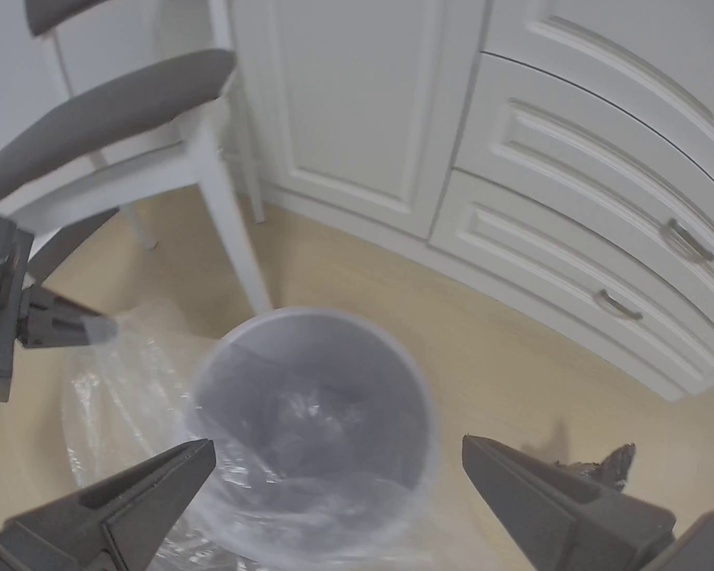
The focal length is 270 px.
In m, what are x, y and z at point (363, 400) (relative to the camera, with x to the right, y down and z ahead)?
(0.012, 0.162, 0.362)

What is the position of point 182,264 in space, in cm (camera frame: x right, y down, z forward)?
(-44.3, -6.2, 61.0)

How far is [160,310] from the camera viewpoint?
1.702ft

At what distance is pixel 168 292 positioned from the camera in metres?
0.551

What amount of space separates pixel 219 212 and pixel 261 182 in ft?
1.685

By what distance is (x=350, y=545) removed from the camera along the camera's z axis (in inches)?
5.86

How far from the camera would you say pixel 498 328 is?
0.546 metres

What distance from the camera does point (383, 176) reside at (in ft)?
1.675

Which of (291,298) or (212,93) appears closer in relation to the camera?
(212,93)

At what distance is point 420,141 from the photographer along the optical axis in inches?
16.71

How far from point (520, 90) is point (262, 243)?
1.999 feet

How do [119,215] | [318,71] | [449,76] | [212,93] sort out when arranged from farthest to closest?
1. [119,215]
2. [318,71]
3. [449,76]
4. [212,93]

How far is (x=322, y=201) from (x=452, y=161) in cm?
33.5

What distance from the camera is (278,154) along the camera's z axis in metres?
0.591

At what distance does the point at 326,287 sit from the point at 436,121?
1.246 feet

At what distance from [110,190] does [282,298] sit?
402mm

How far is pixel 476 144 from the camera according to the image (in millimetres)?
378

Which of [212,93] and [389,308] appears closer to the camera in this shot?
[212,93]

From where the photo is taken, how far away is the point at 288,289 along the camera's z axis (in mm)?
578

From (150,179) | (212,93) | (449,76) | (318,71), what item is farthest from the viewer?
(318,71)

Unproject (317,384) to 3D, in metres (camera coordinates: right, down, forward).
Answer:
(-0.057, 0.147, 0.386)

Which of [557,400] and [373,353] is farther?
[557,400]

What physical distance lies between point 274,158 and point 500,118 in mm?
489
